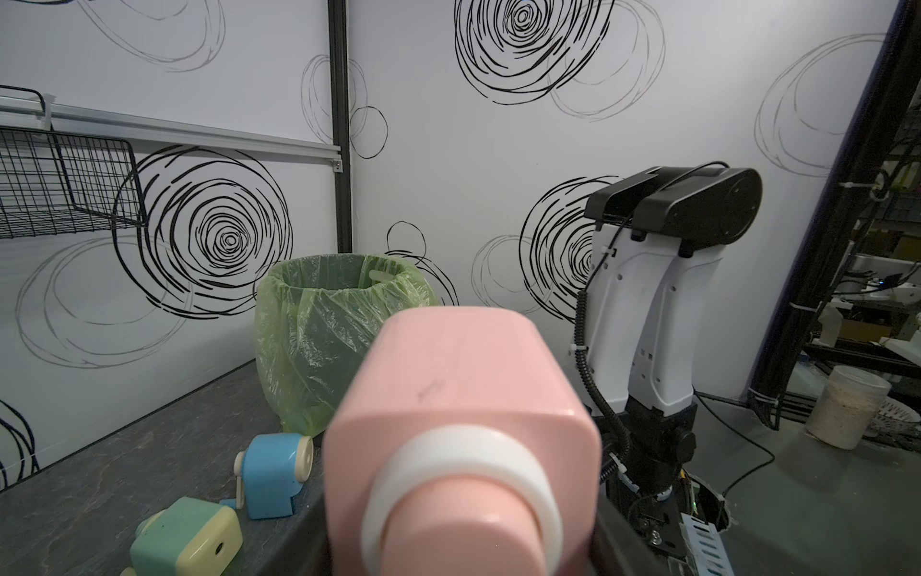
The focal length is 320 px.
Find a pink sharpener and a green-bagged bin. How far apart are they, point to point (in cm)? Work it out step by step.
Pink sharpener: at (462, 445), depth ≈ 6.1 cm
Green-bagged bin: at (324, 298), depth ≈ 38.9 cm
Difference in the image plane ≈ 16.3 cm
Depth difference = 38.9 - 6.1 = 32.8 cm
Total distance = sqrt(difference in the image plane^2 + depth difference^2) = sqrt(16.3^2 + 32.8^2) = 36.6 cm
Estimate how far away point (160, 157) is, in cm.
51.9
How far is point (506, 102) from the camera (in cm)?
69.5
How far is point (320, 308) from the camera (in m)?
0.384
